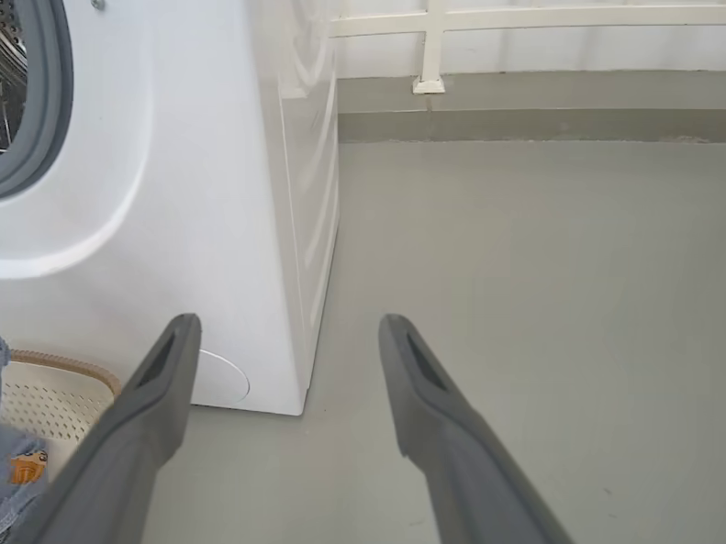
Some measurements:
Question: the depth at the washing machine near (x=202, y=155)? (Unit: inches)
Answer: About 11.1 inches.

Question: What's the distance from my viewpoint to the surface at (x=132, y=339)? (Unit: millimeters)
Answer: About 422 millimeters.

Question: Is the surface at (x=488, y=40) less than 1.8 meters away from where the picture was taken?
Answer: Yes.

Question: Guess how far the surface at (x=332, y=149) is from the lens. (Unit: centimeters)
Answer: About 63.1 centimeters.

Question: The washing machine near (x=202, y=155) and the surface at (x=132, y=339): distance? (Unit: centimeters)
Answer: About 23.6 centimeters.

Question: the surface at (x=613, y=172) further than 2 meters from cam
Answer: No.

